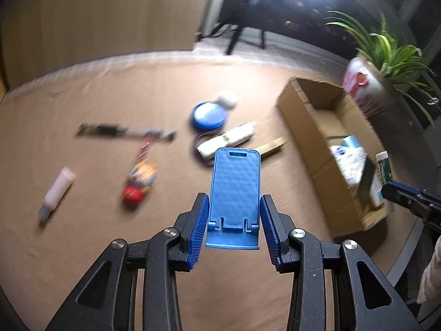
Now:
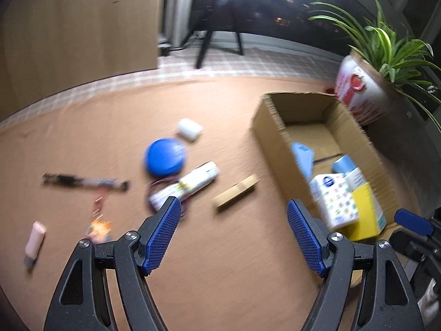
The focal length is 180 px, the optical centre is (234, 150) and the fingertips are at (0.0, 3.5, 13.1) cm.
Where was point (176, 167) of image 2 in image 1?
[219, 124]
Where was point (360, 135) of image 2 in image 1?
[363, 121]
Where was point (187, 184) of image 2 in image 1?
[229, 137]
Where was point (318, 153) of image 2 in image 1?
[329, 131]
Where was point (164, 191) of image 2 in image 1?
[210, 140]
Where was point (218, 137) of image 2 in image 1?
[251, 107]
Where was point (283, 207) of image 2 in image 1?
[304, 167]
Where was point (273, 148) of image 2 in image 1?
[296, 120]
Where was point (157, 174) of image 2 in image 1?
[202, 128]
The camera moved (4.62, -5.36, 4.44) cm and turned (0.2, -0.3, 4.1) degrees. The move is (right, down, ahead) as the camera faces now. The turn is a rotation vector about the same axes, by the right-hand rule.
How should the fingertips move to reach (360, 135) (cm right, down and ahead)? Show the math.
In image 1: (363, 121)
Lens distortion: too large to triangulate
Depth ≈ 25.4 cm
Right of the camera ≈ 21.6 cm
Down from the camera ≈ -2.6 cm
Offset = (right, down, depth) - fingertips = (21.6, -2.6, 25.4) - (0.0, 3.5, 13.1) = (21.6, -6.1, 12.3) cm
Between the fingers? no
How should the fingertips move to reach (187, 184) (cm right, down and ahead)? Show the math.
In image 1: (229, 137)
Lens distortion: small
Without the rotation = (229, 137) rotated by (-0.2, 0.3, -4.1) degrees = (229, 138)
Disparity in y = 138 - 184 = -46 px
Pixels from centre = 138 - 150 = -12 px
Depth = (focal length · move down - pixels from centre · move ahead) / disparity = (180 · (-5.36) - (-12) · 4.44) / (-46) = (-964.8 - (-53.28)) / (-46) = -911.52 / (-46) = 19.8 cm
Right of the camera ≈ -5.4 cm
Down from the camera ≈ 3.8 cm
Offset = (right, down, depth) - fingertips = (-5.4, 3.8, 19.8) - (0.0, 3.5, 13.1) = (-5.4, 0.3, 6.7) cm
Between the fingers? no
